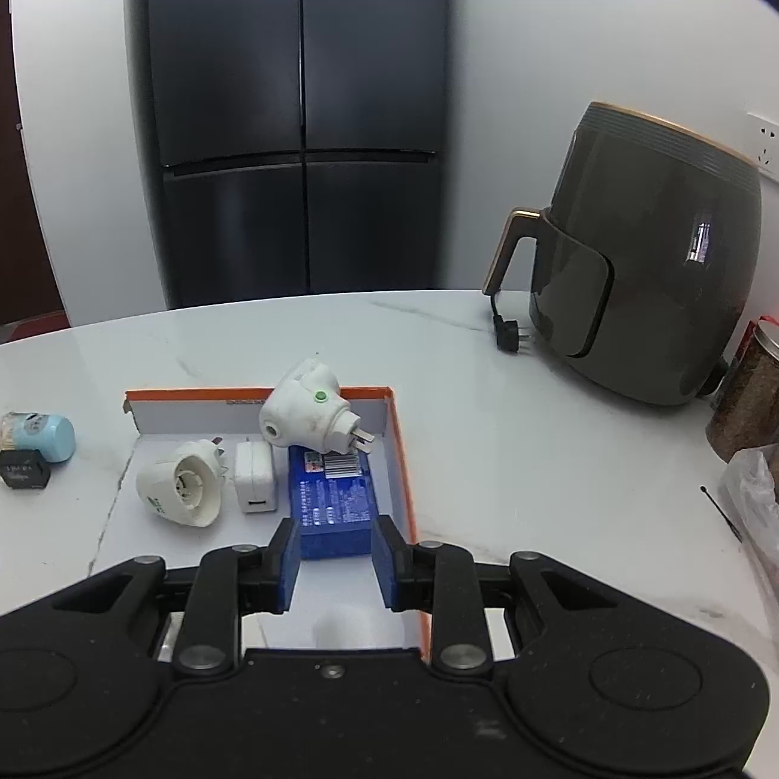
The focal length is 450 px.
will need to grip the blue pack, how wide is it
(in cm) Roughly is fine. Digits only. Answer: 6
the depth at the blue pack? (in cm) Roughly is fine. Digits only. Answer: 30
